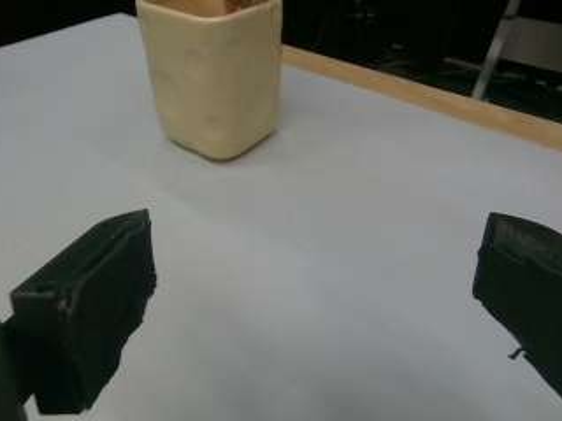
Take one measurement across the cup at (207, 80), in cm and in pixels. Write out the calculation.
True size ≈ 9.7 cm
Opposite edges: (151, 80), (280, 80)
Size in the image = 280 − 151 = 129 px
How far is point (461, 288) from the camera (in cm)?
22.1
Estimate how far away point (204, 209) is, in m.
0.268
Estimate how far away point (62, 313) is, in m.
0.059
